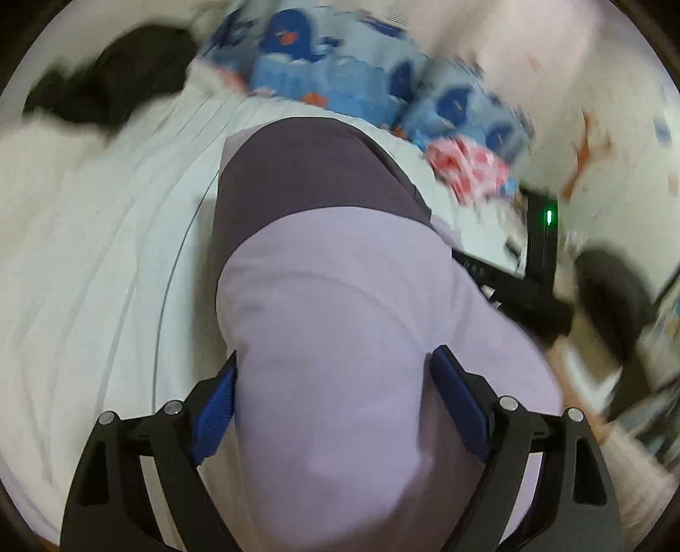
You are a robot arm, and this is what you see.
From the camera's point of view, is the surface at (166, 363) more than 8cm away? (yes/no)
yes

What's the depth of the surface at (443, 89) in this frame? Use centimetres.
Its depth is about 76cm.

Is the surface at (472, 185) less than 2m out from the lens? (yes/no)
yes

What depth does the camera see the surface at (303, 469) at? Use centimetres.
That's 7cm.

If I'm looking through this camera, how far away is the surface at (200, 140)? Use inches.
18in.

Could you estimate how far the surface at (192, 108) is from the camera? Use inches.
The depth is 20in.

